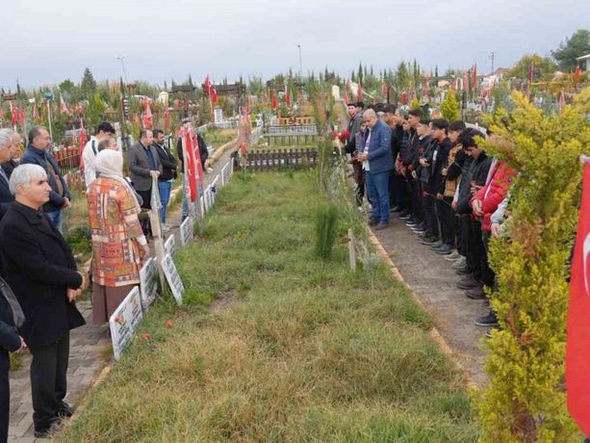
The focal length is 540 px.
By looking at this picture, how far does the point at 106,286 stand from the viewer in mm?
4626

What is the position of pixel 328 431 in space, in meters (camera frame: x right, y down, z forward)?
(0.18, 1.15, 2.97)

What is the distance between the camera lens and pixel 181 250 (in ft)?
22.4

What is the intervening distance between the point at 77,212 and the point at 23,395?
6.03m

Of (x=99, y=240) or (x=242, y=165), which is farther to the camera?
(x=242, y=165)

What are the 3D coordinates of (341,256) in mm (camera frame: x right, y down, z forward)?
(537, 410, 6345)

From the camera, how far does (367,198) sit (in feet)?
30.8

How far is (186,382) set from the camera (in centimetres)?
363

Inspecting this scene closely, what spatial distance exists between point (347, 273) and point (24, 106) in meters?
19.9

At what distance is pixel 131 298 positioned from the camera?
4506 mm

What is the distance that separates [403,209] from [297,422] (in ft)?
21.6

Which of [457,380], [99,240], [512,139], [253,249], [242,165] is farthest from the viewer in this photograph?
[242,165]

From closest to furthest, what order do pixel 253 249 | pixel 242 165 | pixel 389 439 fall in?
1. pixel 389 439
2. pixel 253 249
3. pixel 242 165

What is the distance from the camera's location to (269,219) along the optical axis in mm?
8468

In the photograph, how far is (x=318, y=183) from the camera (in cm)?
803

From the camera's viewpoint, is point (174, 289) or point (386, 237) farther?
point (386, 237)

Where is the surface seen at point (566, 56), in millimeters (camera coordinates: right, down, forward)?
(26995, -16439, 54973)

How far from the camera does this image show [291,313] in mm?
4626

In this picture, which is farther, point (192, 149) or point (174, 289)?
point (192, 149)

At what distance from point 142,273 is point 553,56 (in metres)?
60.3

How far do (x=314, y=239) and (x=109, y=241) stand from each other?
10.7 ft

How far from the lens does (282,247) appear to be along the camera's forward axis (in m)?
7.02

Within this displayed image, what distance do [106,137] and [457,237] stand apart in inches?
171
